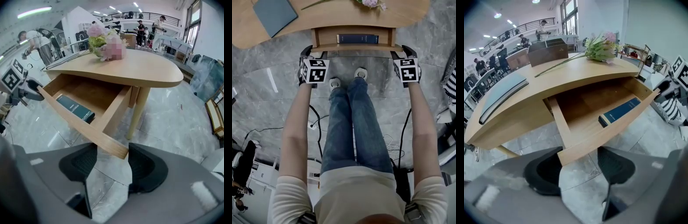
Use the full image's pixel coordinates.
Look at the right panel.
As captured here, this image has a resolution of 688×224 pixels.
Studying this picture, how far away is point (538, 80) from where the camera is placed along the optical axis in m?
0.129

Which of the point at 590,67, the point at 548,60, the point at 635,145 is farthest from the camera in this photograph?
the point at 635,145

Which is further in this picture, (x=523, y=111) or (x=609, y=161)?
(x=523, y=111)

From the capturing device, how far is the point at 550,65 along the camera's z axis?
205 mm

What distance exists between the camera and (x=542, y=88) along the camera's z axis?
10.4 centimetres

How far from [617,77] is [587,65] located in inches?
3.71

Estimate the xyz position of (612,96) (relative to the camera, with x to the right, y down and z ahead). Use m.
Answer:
(0.107, -0.045, 0.176)

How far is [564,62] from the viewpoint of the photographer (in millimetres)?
166

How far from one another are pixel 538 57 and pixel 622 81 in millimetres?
410

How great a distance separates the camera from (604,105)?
0.595 feet

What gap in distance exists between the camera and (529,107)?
0.449ft

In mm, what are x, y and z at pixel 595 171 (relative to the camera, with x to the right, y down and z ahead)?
(121, 380, 323)

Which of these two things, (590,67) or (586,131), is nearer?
(586,131)

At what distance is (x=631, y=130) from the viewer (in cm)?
46.3

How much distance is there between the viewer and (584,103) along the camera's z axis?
0.161 m

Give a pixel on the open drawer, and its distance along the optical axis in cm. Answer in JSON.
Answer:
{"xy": [581, 103], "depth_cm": 16.1}

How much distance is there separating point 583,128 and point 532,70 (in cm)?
28.1

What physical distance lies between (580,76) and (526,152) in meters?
0.649
